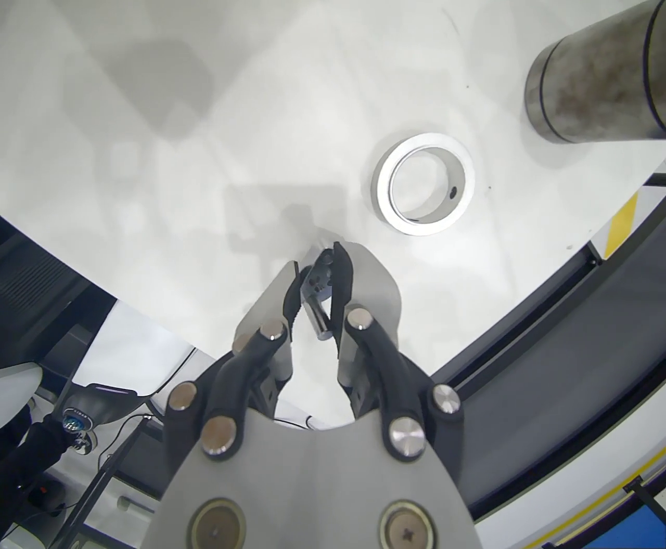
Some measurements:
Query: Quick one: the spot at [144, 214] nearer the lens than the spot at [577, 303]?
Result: Yes
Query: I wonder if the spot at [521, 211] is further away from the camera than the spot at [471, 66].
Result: Yes
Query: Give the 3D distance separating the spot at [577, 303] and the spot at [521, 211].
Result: 43.7 cm
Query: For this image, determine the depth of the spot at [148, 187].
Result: 13.1 cm
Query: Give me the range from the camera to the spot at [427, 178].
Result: 12.8 cm
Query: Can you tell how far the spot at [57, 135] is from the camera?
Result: 12.1 cm
